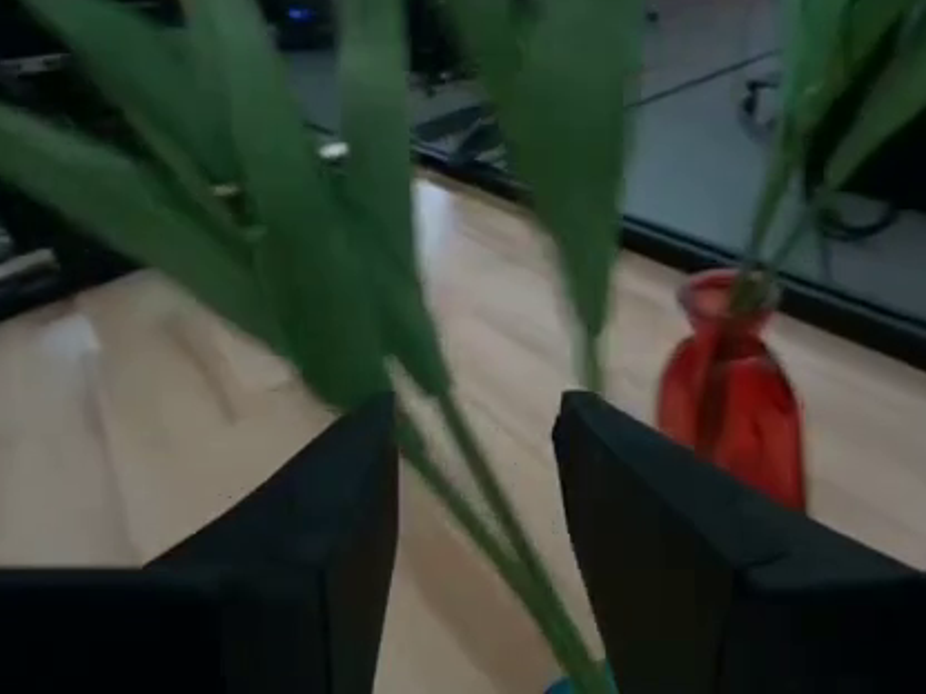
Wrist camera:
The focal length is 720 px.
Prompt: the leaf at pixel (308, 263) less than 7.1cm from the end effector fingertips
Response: yes

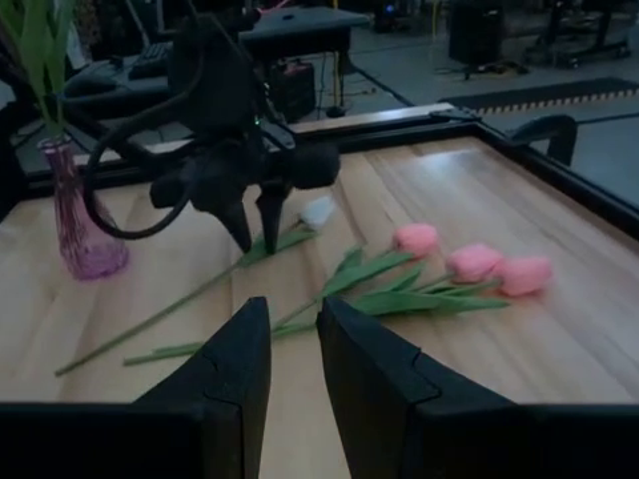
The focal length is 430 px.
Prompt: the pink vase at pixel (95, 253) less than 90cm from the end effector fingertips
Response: yes

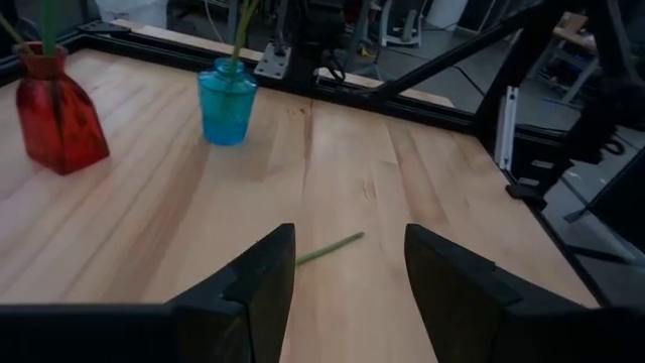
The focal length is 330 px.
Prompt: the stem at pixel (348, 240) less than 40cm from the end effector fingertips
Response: yes

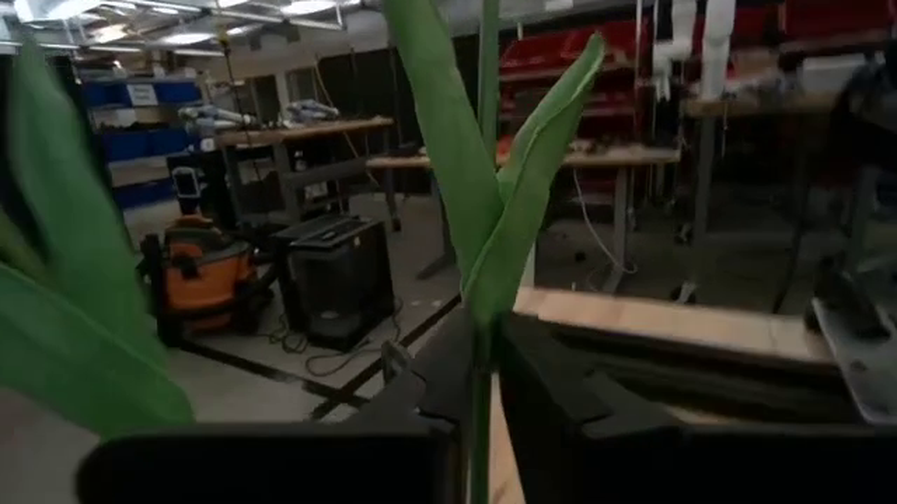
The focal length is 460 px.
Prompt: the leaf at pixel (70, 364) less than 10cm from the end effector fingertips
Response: yes

